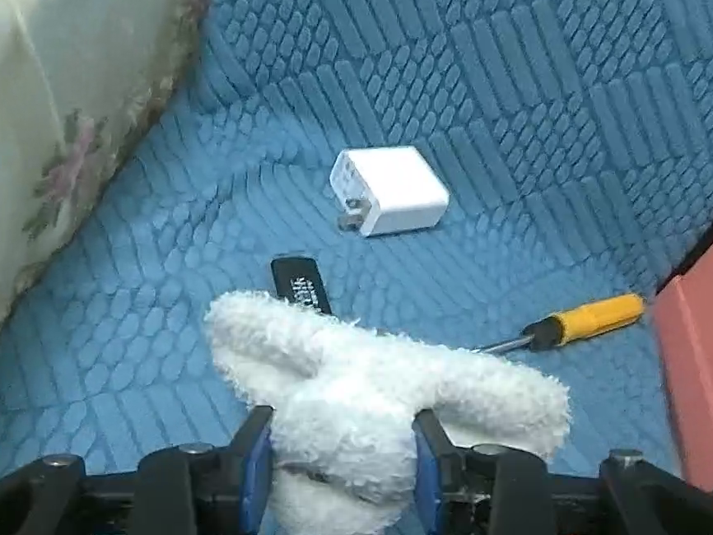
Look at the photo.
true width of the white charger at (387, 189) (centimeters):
6
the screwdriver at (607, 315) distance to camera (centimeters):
37
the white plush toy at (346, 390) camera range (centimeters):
15
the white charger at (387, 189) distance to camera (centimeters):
35
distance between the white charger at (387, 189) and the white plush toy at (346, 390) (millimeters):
218
